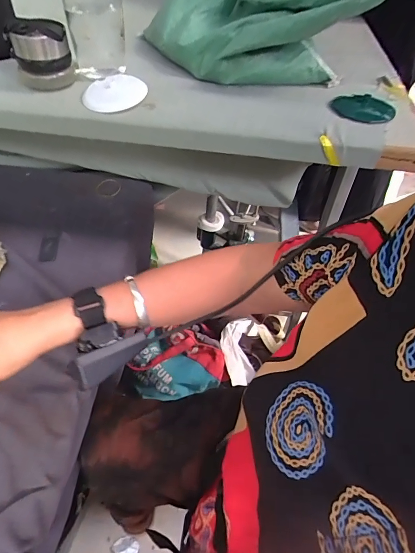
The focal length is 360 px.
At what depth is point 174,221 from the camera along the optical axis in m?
1.281

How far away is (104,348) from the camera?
31.9cm

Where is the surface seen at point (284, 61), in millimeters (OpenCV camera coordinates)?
(101, -282, 468)

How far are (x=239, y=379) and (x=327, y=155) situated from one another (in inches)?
22.13

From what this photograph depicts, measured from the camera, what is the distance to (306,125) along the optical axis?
17.42 inches

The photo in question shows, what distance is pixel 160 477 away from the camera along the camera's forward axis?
439 mm

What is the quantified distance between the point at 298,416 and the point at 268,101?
1.235 feet

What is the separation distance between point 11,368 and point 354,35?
655 mm

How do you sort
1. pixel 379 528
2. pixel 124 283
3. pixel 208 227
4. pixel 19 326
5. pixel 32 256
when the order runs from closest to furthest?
pixel 379 528 < pixel 19 326 < pixel 124 283 < pixel 32 256 < pixel 208 227

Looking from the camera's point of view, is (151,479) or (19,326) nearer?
(19,326)

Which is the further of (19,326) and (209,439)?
(209,439)

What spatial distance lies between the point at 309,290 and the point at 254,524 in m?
0.187

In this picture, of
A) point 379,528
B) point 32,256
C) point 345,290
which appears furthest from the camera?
point 32,256

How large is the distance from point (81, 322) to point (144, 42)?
47.5cm

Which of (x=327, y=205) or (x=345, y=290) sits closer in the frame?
(x=345, y=290)

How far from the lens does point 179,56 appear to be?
0.483 metres

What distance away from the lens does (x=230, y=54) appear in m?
0.438

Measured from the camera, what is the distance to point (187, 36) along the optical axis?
47.3 centimetres

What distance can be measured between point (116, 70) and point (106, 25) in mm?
56

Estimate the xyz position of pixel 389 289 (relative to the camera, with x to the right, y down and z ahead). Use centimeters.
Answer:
(12.2, 0.9, 24.0)

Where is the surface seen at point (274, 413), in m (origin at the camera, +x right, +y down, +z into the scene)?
(0.053, 0.110, 0.286)

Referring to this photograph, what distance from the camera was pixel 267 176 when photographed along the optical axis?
1.909 feet

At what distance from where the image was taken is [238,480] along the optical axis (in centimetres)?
29.9
